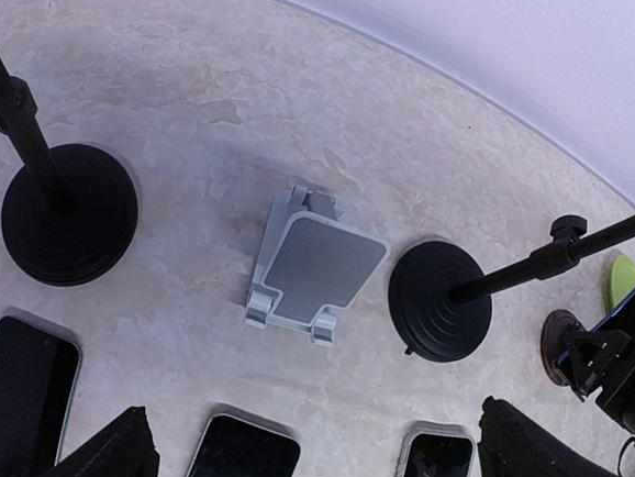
<question>Compute the distance between the fingertips and the phone at (243, 462).</question>
<answer>18.5 centimetres</answer>
